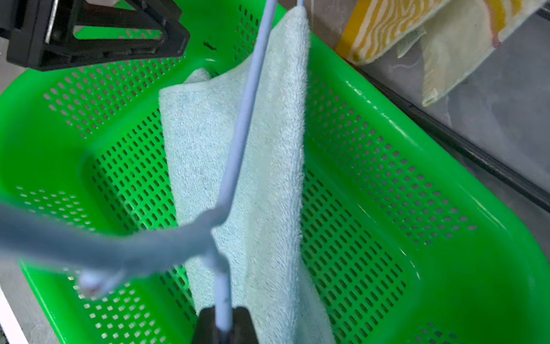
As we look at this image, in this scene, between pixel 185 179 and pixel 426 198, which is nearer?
pixel 426 198

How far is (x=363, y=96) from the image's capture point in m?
0.261

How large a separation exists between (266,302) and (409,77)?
0.967ft

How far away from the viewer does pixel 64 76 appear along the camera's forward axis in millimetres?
258

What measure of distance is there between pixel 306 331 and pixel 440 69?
0.224m

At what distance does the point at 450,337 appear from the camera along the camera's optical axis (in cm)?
27.9

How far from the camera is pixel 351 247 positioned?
326 millimetres

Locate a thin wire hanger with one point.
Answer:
[246, 111]

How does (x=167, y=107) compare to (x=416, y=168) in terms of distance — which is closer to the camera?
(x=416, y=168)

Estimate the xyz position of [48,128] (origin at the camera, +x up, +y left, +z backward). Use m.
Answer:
(0.036, 0.203, -0.273)

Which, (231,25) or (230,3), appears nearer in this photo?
(230,3)

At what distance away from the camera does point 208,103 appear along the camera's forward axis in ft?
1.025

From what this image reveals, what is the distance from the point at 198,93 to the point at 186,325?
196 millimetres

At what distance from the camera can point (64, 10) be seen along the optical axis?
141 mm

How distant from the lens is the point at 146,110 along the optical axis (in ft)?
1.122

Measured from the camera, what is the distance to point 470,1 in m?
0.240

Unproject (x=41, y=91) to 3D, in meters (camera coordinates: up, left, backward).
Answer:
(0.062, 0.195, -0.252)

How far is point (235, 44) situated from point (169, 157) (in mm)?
126
